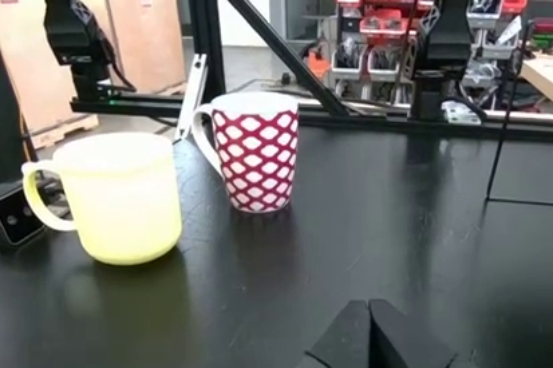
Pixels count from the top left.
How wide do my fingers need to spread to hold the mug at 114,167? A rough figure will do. 12 cm
